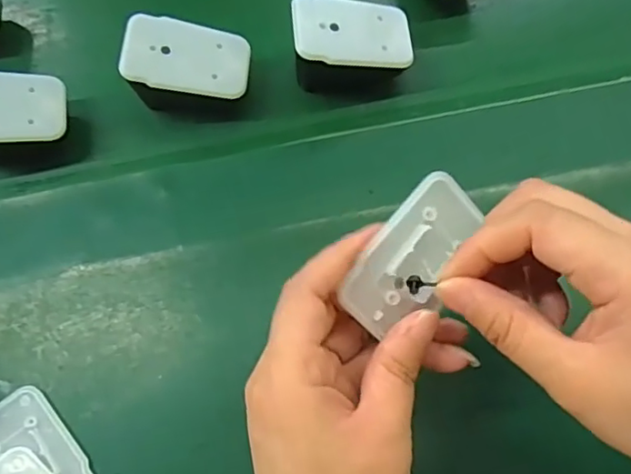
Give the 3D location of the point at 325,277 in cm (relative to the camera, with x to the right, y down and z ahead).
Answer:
(0.4, 1.5, 21.8)

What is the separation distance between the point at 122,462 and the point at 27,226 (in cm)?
13.8

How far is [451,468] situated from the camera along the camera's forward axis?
0.971ft

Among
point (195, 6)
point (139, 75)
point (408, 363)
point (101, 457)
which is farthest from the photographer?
point (195, 6)

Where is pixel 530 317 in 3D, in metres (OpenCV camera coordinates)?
(0.077, 0.029, 0.209)

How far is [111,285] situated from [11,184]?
3.97 inches

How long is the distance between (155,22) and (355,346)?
21.2 cm

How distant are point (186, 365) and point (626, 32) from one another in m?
0.326

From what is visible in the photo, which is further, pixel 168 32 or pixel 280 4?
pixel 280 4

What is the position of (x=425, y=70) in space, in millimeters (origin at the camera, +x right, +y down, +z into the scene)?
(68, -103, 363)

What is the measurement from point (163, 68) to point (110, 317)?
137 mm

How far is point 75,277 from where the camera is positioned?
0.308 metres

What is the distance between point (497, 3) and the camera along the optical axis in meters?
0.369

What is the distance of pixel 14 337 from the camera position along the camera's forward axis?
30.2 cm

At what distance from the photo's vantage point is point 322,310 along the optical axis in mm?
215

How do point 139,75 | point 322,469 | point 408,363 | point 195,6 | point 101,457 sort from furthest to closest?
point 195,6 > point 139,75 > point 101,457 > point 408,363 > point 322,469

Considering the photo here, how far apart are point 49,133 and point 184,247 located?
9.9 centimetres

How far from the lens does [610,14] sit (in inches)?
14.26

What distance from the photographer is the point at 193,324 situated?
0.307 meters

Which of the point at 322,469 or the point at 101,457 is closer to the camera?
the point at 322,469

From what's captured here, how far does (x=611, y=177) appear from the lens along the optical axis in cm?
31.9

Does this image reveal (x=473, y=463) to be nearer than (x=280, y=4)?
Yes

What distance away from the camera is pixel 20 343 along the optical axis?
0.986ft
